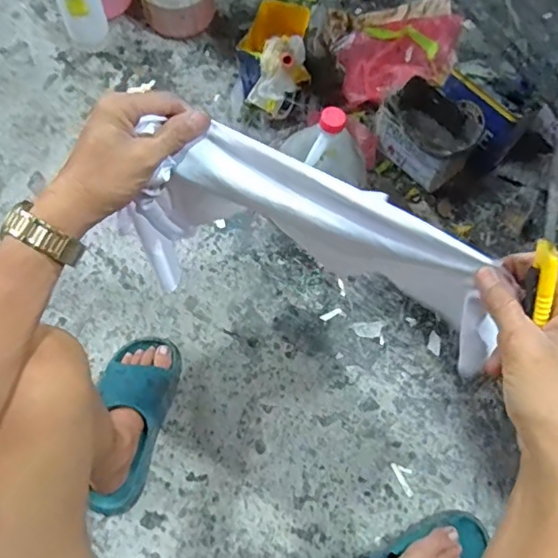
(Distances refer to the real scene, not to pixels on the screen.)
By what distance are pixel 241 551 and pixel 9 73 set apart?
101.0 cm

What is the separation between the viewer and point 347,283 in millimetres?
960

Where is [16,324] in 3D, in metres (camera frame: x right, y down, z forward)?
(-0.179, 0.031, 0.368)

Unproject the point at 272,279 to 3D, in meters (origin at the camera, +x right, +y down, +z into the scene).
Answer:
(-0.011, 0.000, 0.949)

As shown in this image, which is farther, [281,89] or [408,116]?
[408,116]

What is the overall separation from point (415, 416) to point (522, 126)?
1.848ft

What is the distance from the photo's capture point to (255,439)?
2.789ft

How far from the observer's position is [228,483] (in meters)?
0.826

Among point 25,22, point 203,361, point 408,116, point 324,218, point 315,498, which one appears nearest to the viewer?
point 324,218

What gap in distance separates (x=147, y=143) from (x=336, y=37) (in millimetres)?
919

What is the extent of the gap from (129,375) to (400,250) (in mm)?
562

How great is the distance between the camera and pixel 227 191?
16.70 inches

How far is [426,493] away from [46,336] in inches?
25.59

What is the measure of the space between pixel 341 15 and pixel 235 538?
3.556 ft

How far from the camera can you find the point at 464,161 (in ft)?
3.322

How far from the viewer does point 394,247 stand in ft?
1.281

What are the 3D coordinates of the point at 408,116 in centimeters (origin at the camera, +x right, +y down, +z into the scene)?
(25.9, -32.3, 107.1)

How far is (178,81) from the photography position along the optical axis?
3.724ft

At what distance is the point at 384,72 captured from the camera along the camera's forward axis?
1052 millimetres

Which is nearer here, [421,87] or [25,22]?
[421,87]

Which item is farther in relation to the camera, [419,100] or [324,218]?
[419,100]

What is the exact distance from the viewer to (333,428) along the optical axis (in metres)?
0.864

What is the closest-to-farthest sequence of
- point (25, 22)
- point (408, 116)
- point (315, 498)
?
1. point (315, 498)
2. point (408, 116)
3. point (25, 22)
